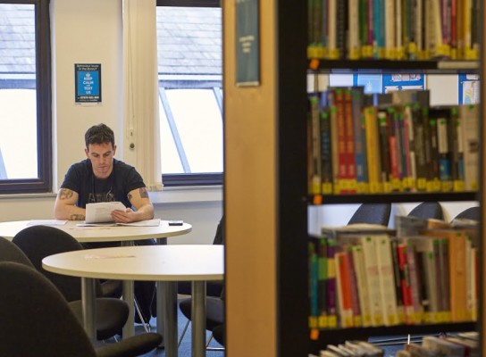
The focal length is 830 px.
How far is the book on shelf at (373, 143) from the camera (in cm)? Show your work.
Edges: (369, 104), (375, 192)
Real size ≈ 27.2 cm
Size in the image = √((375 − 369)² + (192 − 104)²) = 88 px
Distance from the camera = focal length × real size ÷ size in the image = 830 × 27.2 ÷ 88 = 256.5 cm
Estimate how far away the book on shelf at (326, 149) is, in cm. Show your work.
Edges: (324, 105), (327, 194)
Real size ≈ 26.6 cm
Size in the image = √((327 − 324)² + (194 − 105)²) = 89 px
Distance from the camera = focal length × real size ÷ size in the image = 830 × 26.6 ÷ 89 = 248.1 cm
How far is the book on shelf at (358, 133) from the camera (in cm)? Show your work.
Edges: (357, 87), (362, 192)
Real size ≈ 32.4 cm
Size in the image = √((362 − 357)² + (192 − 87)²) = 105 px
Distance from the camera = focal length × real size ÷ size in the image = 830 × 32.4 ÷ 105 = 256.1 cm
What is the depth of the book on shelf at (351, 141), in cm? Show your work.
Edges: (346, 89), (352, 193)
Real size ≈ 31.7 cm
Size in the image = √((352 − 346)² + (193 − 89)²) = 104 px
Distance from the camera = focal length × real size ÷ size in the image = 830 × 31.7 ÷ 104 = 253.0 cm
